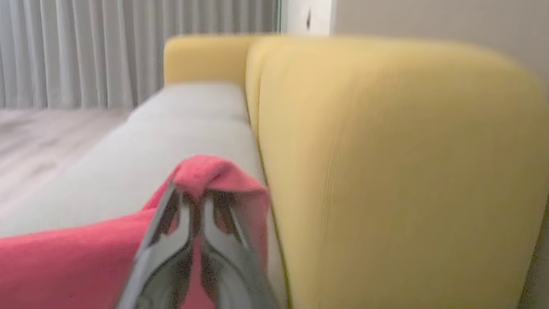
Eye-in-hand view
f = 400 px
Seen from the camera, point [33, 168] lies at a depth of 197.3 cm.
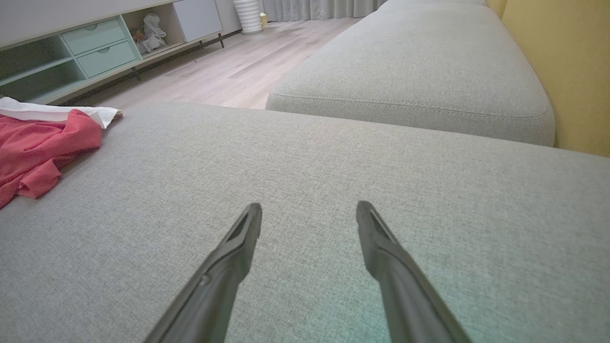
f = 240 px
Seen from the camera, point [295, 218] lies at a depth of 18.2 cm.
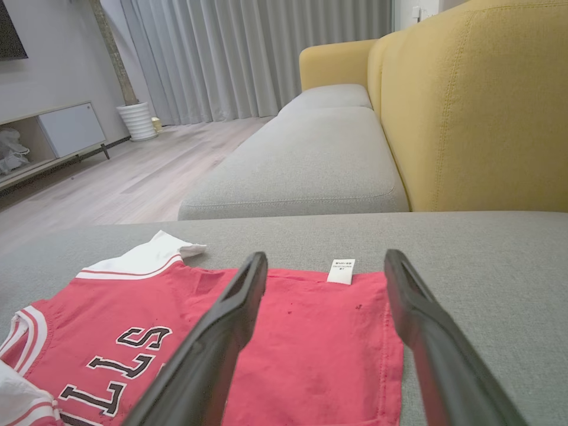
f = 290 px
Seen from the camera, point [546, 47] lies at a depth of 39.4 cm.
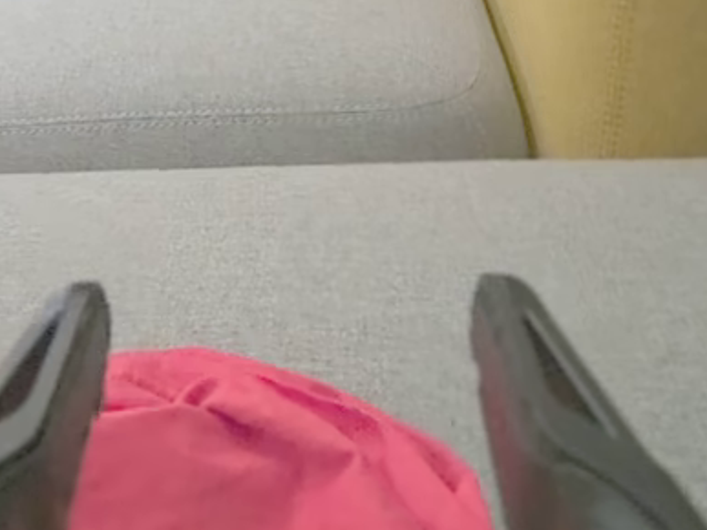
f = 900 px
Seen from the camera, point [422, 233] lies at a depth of 38.8 cm.
